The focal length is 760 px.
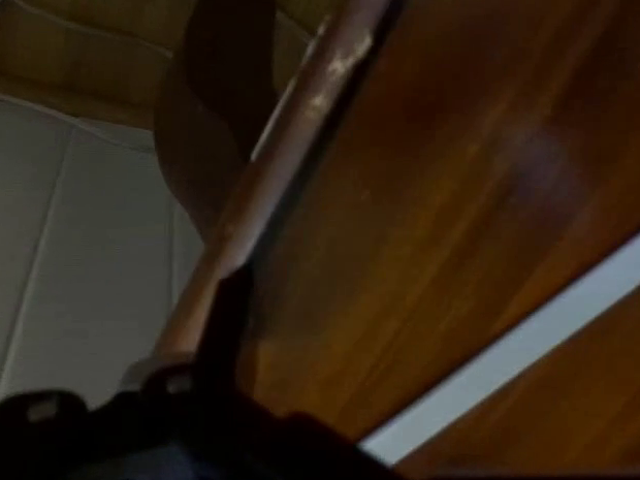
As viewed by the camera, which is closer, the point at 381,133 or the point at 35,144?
the point at 381,133

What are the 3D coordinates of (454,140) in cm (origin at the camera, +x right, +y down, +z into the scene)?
(2.7, -2.0, 14.8)

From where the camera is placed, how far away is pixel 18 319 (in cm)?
41.0

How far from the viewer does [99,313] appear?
17.09 inches

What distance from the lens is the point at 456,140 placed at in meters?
0.148

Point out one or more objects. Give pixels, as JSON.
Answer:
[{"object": "curved leg", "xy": [218, 61]}]

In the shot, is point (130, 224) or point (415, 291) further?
point (130, 224)

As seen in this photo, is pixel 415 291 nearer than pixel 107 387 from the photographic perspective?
Yes

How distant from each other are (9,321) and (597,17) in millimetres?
356

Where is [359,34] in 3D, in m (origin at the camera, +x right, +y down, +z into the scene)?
(0.007, -0.036, 0.132)

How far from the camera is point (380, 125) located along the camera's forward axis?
144 mm

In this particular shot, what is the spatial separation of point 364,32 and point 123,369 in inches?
12.28

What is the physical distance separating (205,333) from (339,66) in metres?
0.053

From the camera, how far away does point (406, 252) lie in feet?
0.534

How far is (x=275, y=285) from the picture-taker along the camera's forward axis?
0.531ft

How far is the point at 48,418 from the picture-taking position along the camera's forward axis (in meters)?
0.105

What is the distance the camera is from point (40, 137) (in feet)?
1.889
